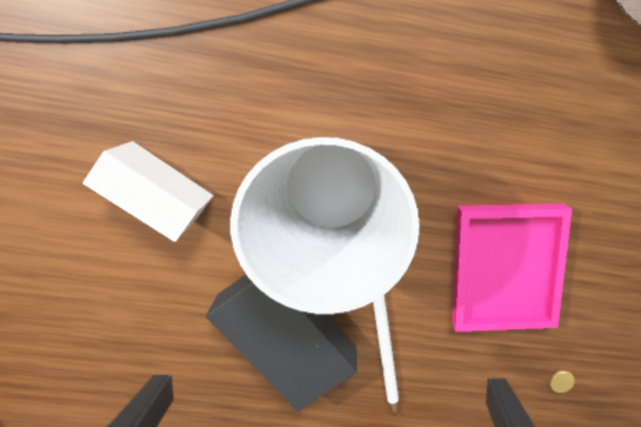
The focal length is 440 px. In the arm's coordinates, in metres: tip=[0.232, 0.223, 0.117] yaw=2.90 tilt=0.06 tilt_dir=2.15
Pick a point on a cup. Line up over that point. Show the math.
Cup: pixel (324, 225)
Where the gripper would land: (339, 225)
Offset right in the picture ≈ -0.010 m
Offset up in the picture ≈ 0.001 m
Picture right, in the arm's axes = (cos(yaw), sin(yaw)) = (cos(2.90), sin(2.90)) = (-0.971, 0.239)
Picture up, in the arm's axes = (-sin(yaw), cos(yaw)) = (-0.239, -0.971)
Move = offset right · picture right + offset up · picture up = -0.010 · (-0.971, 0.239) + 0.001 · (-0.239, -0.971) = (0.009, -0.003) m
New position = tip + move = (0.232, 0.223) + (0.009, -0.003) = (0.241, 0.220) m
Length of the move = √(0.009² + (-0.003)²) = 0.009 m
Lined up to begin with (within 0.02 m)? 0.009 < 0.02, so yes
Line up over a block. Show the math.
Block: pixel (284, 342)
Where the gripper would land: (339, 225)
Offset right in the picture ≈ -0.036 m
Offset up in the picture ≈ -0.073 m
Picture right, in the arm's axes = (cos(yaw), sin(yaw)) = (cos(2.90), sin(2.90)) = (-0.971, 0.239)
Picture up, in the arm's axes = (-sin(yaw), cos(yaw)) = (-0.239, -0.971)
Move = offset right · picture right + offset up · picture up = -0.036 · (-0.971, 0.239) + (-0.073) · (-0.239, -0.971) = (0.052, 0.062) m
New position = tip + move = (0.232, 0.223) + (0.052, 0.062) = (0.284, 0.285) m
Length of the move = √(0.052² + 0.062²) = 0.081 m
Lined up to begin with (within 0.02 m)? 0.081 ≥ 0.02, so no
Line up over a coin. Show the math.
Coin: pixel (561, 382)
Where the gripper would land: (339, 225)
Offset right in the picture ≈ 0.176 m
Offset up in the picture ≈ -0.133 m
Picture right, in the arm's axes = (cos(yaw), sin(yaw)) = (cos(2.90), sin(2.90)) = (-0.971, 0.239)
Picture up, in the arm's axes = (-sin(yaw), cos(yaw)) = (-0.239, -0.971)
Move = offset right · picture right + offset up · picture up = 0.176 · (-0.971, 0.239) + (-0.133) · (-0.239, -0.971) = (-0.139, 0.171) m
New position = tip + move = (0.232, 0.223) + (-0.139, 0.171) = (0.093, 0.394) m
Length of the move = √((-0.139)² + 0.171²) = 0.220 m
Lined up to begin with (within 0.02 m)? 0.220 ≥ 0.02, so no
